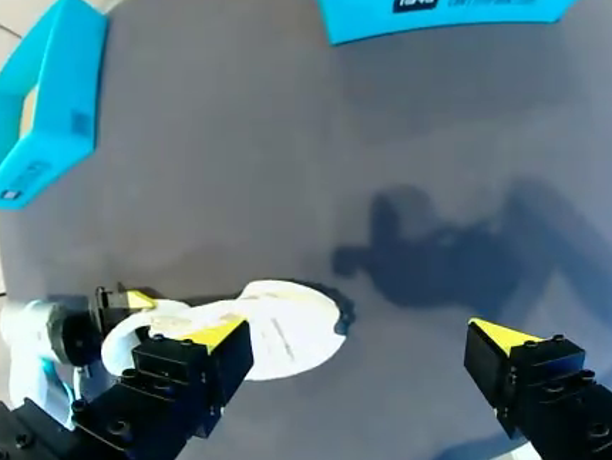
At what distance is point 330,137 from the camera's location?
12.94 inches

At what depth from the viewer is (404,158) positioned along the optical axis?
31.4 cm

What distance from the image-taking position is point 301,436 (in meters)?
0.35

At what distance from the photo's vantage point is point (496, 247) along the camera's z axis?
0.30 meters

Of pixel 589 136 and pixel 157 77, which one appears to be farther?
pixel 157 77

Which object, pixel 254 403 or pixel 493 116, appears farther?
pixel 254 403

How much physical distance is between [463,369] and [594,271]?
0.23m

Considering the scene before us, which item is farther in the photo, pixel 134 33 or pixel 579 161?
pixel 134 33

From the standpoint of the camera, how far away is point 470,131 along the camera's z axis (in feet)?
0.98

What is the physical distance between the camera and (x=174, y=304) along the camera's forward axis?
363 mm

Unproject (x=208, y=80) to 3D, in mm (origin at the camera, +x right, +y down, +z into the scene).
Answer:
(-140, -197, 357)

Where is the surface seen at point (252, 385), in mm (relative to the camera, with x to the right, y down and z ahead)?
(-78, 204, 358)

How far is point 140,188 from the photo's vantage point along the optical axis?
38.0 centimetres

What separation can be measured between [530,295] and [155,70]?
614 mm

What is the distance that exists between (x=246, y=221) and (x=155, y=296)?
7.12 inches

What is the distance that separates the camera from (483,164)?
11.69 inches

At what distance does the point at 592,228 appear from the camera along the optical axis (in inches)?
10.48

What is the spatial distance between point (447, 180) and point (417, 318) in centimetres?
16.3

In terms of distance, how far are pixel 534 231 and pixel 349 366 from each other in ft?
0.92

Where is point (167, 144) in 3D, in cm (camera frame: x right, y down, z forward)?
(-19.4, -11.2, 36.9)

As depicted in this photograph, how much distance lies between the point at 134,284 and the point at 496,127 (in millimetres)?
530
